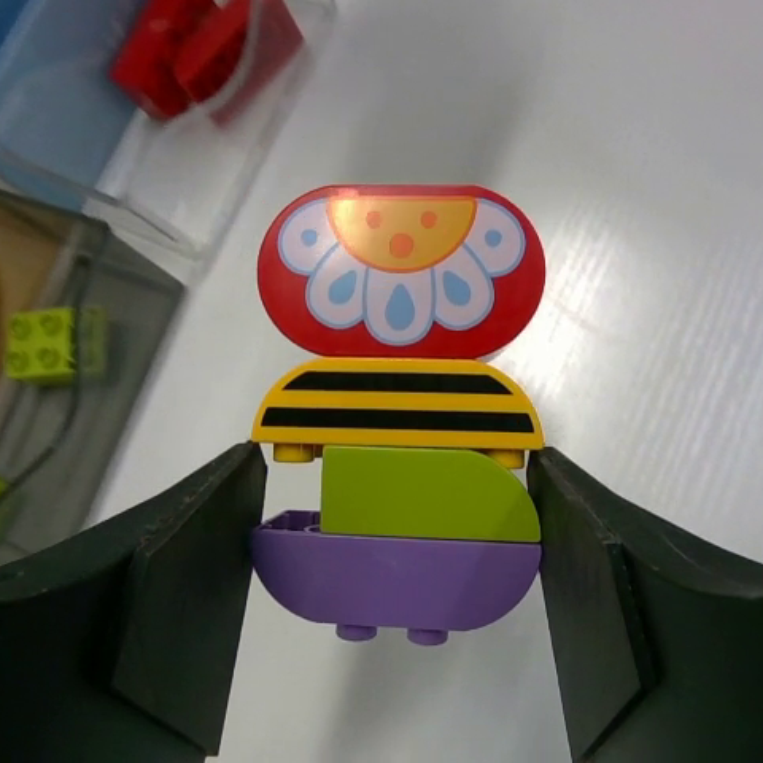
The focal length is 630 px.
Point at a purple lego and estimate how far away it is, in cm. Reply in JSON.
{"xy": [360, 584], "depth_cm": 13.0}
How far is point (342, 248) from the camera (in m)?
0.139
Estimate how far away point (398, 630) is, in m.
0.252
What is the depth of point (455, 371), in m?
0.135
